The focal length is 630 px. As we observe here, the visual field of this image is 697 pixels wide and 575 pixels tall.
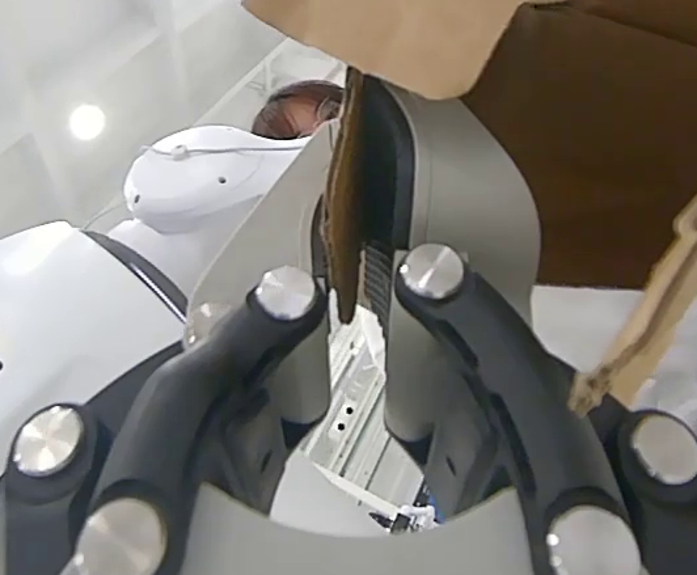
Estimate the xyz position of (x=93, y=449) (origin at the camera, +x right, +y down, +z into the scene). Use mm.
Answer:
(-28, 17, 76)

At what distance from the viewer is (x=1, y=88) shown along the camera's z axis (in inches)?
146.52

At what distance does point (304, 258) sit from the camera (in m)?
0.102

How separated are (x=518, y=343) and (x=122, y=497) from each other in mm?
46

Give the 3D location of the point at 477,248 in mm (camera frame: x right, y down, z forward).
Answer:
(19, -6, 98)

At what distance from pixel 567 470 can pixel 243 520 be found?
3.3 centimetres

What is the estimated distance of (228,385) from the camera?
0.259ft

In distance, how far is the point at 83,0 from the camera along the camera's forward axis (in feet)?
12.674

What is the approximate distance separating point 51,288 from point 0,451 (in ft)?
0.318

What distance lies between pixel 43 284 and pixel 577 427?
388 mm

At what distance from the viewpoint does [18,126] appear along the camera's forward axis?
3935mm

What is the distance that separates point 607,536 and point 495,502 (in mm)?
11

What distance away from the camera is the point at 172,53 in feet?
14.768

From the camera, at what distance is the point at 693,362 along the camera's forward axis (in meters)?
0.656

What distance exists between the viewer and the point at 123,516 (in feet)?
0.217

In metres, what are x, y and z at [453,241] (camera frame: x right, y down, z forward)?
(0.016, -0.007, 0.098)

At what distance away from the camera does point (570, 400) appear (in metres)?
0.076

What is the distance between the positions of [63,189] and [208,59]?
144.2 centimetres
